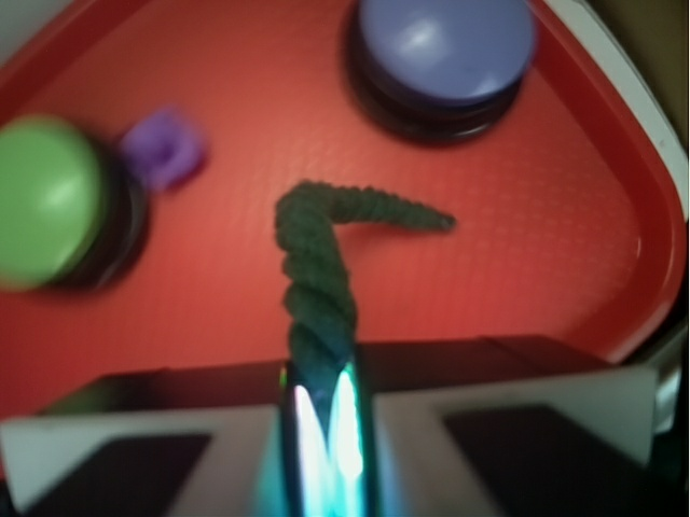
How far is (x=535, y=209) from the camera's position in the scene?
0.174 meters

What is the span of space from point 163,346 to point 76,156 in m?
0.099

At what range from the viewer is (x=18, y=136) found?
14.4 cm

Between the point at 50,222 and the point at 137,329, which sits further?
the point at 137,329

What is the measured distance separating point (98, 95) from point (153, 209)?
0.073 m

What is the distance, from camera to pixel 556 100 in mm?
174

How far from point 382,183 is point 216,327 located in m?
0.111

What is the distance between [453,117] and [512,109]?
41mm

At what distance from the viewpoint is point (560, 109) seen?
0.174m

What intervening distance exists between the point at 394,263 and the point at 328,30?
12.5cm

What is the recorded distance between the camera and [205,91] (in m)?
0.181

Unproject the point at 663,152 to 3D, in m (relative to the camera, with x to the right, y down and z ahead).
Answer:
(0.185, -0.061, 0.176)

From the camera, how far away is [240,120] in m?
0.180

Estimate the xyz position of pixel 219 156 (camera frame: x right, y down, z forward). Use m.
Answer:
(-0.055, -0.055, 0.180)

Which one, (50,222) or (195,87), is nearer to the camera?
(50,222)

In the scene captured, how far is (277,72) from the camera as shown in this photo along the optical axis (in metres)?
0.179

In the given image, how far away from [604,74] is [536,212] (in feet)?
0.257

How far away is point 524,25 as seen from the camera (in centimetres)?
14.2

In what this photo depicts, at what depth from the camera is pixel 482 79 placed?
0.474ft

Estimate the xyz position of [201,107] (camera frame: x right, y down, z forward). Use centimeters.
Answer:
(-6.6, -8.1, 18.1)
